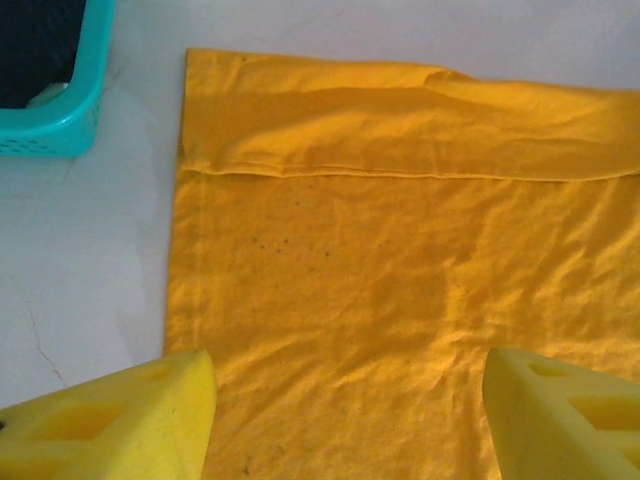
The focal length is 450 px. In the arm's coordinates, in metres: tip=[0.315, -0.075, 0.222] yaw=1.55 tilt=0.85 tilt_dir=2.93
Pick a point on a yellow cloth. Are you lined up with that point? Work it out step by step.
Yellow cloth: at (349, 291)
Spot straight below the gripper: (281, 383)
Gap right in the image ≈ 0.043 m
Gap up in the image ≈ 0.058 m
Image right, in the arm's axes = (cos(yaw), sin(yaw)) = (cos(1.55), sin(1.55)) = (0.021, 1.000)
Image up, in the arm's axes = (-sin(yaw), cos(yaw)) = (-1.000, 0.021)
Move = gap right × image right + gap up × image up = 0.043 × (0.021, 1.000) + 0.058 × (-1.000, 0.021) = (-0.057, 0.044) m
New position = tip + move = (0.315, -0.075) + (-0.057, 0.044) = (0.258, -0.031) m
Length of the move = √((-0.057)² + 0.044²) = 0.072 m
Lined up (within 0.02 m)? 0.072 ≥ 0.02, so no
